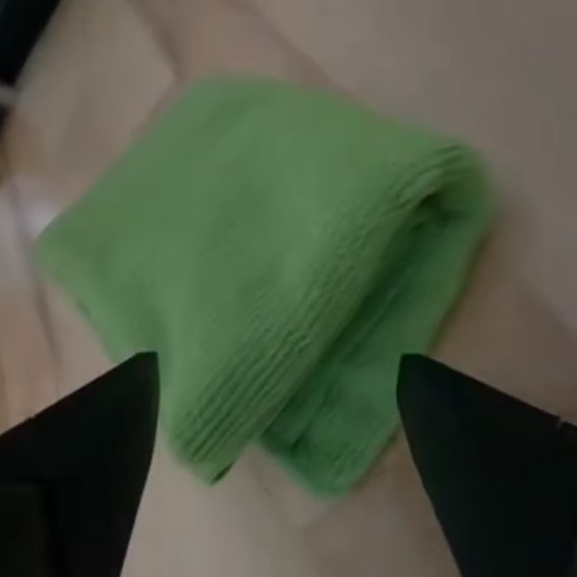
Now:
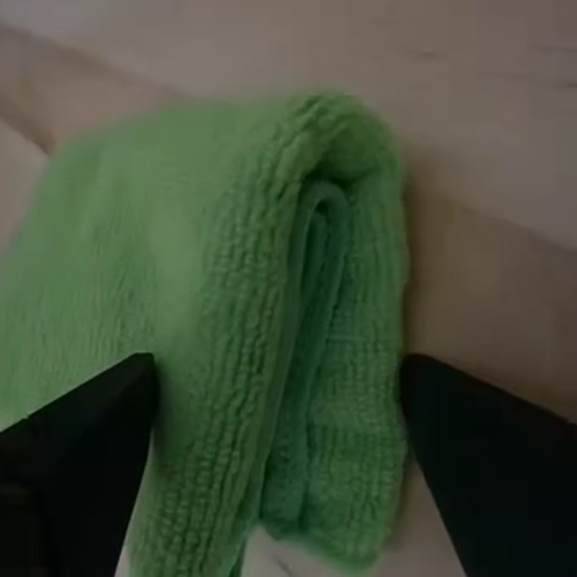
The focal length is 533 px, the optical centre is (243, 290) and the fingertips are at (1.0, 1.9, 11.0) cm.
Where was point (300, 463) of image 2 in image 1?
[314, 405]
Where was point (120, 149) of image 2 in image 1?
[268, 112]
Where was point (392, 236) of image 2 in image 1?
[457, 269]
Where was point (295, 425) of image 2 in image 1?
[322, 377]
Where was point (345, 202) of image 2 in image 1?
[435, 230]
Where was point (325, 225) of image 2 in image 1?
[412, 239]
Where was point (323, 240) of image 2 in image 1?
[405, 249]
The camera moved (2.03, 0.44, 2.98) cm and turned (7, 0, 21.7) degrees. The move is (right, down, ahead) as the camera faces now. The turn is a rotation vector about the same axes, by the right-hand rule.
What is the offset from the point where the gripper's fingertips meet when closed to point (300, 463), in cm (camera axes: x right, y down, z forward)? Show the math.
In image 1: (314, 405)
Lens distortion: small
Corrected for the turn = (314, 405) rotated by (-7, 0, -21.7) degrees = (367, 438)
Shift in x = 367 - 300 = 67 px
Pixels from centre = 367 - 243 = 124 px
Depth = (focal length × move right - pixels from centre × move ahead) / shift = (533 × 2.03 - 124 × 2.98) / 67 = (1081.99 - 369.52) / 67 = 712.47 / 67 = 10.6 cm
Right of the camera = (x - centre x) × depth / focal length = (300 - 243) × 10.6 / 533 = 1.1 cm
Down from the camera = (y - centre y) × depth / focal length = (463 - 290) × 10.6 / 533 = 3.4 cm
Offset = (right, down, depth) - fingertips = (1.1, 3.4, 10.6) - (1.0, 1.9, 11.0) = (0.1, 1.5, -0.4) cm
Between the fingers? maybe
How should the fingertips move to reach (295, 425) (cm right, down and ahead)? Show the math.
In image 1: (322, 377)
Lens distortion: small
Corrected for the turn = (322, 377) rotated by (-7, 0, -21.7) degrees = (363, 407)
Shift in x = 363 - 295 = 68 px
Pixels from centre = 363 - 243 = 120 px
Depth = (focal length × move right - pixels from centre × move ahead) / shift = (533 × 2.03 - 120 × 2.98) / 68 = (1081.99 - 357.6) / 68 = 724.39 / 68 = 10.7 cm
Right of the camera = (x - centre x) × depth / focal length = (295 - 243) × 10.7 / 533 = 1.0 cm
Down from the camera = (y - centre y) × depth / focal length = (425 - 290) × 10.7 / 533 = 2.7 cm
Offset = (right, down, depth) - fingertips = (1.0, 2.7, 10.7) - (1.0, 1.9, 11.0) = (0.0, 0.8, -0.3) cm
Between the fingers? yes
